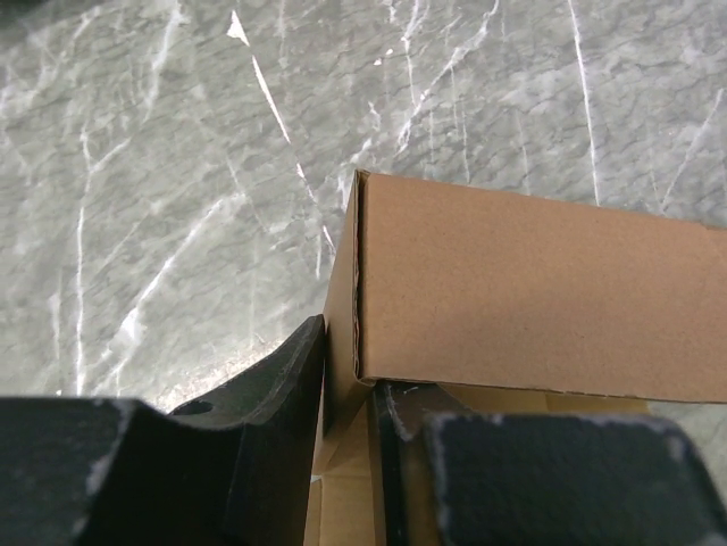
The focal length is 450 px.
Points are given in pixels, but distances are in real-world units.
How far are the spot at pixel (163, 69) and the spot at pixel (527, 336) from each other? 26.7 centimetres
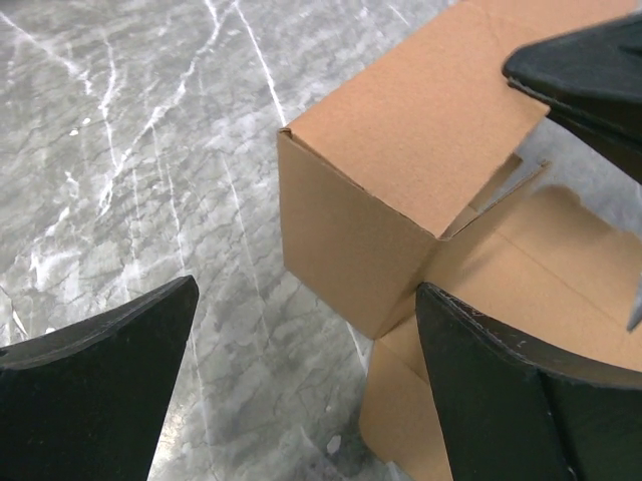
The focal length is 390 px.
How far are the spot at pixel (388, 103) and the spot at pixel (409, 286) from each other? 6.5 centimetres
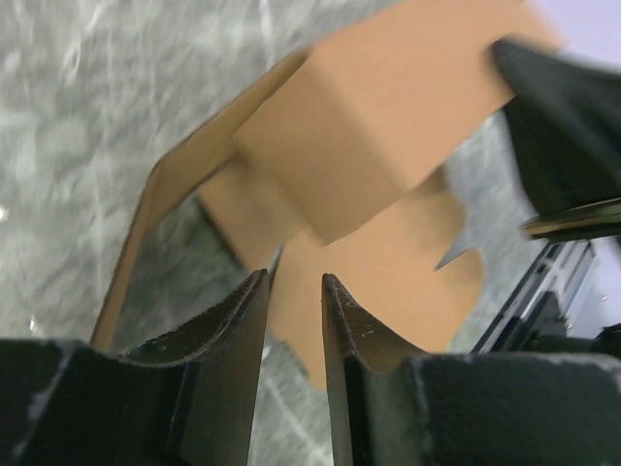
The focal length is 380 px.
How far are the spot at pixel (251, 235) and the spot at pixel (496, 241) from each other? 29.9 centimetres
